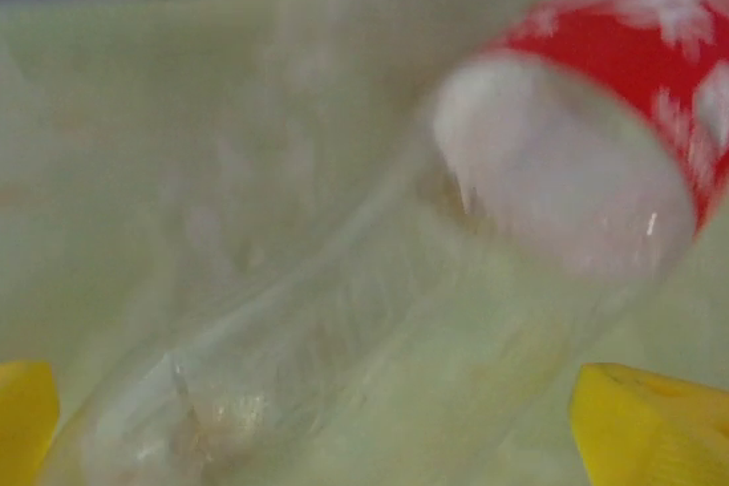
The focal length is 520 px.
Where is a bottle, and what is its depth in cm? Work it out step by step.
Pixel: (357, 381)
Edge pixels: (356, 200), (529, 398)
Apparent size = √((529 - 356)² + (398 - 200)²) = 263 px
Actual size ≈ 6.9 cm
Depth = focal length · actual size / apparent size = 520 · 6.9 / 263 = 13.6 cm
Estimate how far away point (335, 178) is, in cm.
14.2
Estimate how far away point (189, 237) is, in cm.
13.2
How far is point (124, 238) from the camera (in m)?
0.130
